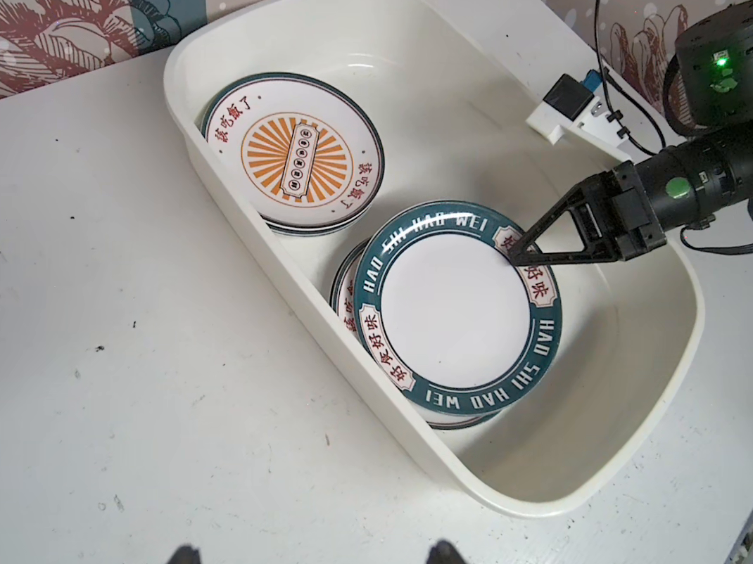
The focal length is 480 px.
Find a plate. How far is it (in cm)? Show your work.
Position in the image: (459, 316)
Endpoints: (390, 221), (525, 394)
Span in the image = √((525 − 390)² + (394 − 221)²) = 219 px
Actual span ≈ 17.9 cm
Distance from the camera = focal length × actual span / span in the image = 480 × 17.9 / 219 = 39.2 cm
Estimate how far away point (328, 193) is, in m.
0.462
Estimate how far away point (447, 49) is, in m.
0.510
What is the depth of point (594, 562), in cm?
39.0
